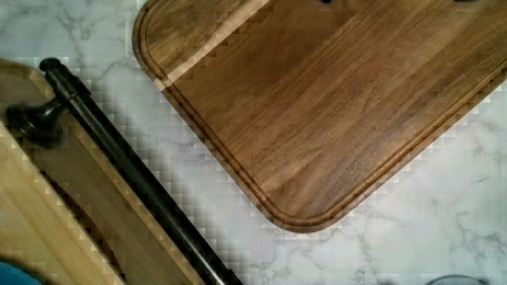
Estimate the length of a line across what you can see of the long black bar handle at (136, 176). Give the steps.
Real size ≈ 2.0 cm
Edges: (128, 183), (147, 168)
Size in pixels = √((147 - 128)² + (183 - 168)²) = 24 px
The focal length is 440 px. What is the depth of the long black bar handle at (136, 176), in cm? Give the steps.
Depth = focal length · real size / size in pixels = 440 · 2.0 / 24 = 36.7 cm
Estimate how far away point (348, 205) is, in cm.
43.9
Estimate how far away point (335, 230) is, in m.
0.456
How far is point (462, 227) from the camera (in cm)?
44.5
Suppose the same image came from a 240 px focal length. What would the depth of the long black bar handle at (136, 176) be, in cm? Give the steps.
Depth = focal length · real size / size in pixels = 240 · 2.0 / 24 = 20.0 cm
